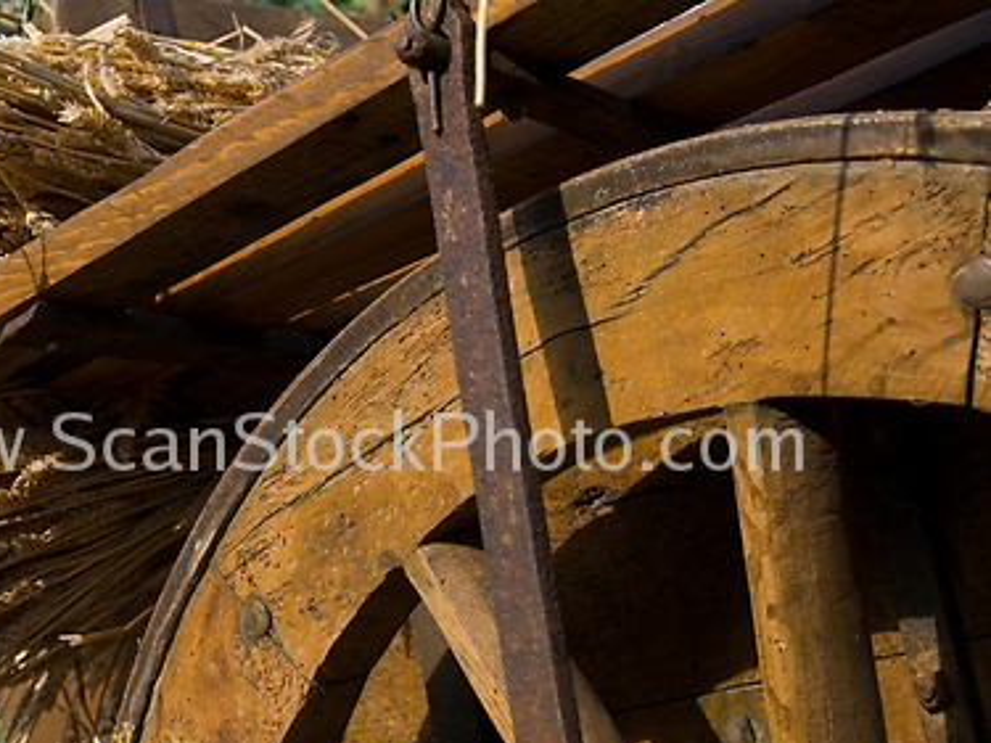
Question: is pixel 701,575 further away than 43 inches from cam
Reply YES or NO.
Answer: YES

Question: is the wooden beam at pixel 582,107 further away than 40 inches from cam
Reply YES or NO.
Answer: YES

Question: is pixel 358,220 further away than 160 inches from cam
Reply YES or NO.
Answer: NO

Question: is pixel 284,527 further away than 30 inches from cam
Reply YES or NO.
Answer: YES

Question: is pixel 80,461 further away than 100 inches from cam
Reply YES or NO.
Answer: NO

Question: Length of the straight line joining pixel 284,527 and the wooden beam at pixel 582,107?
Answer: Around 465 millimetres

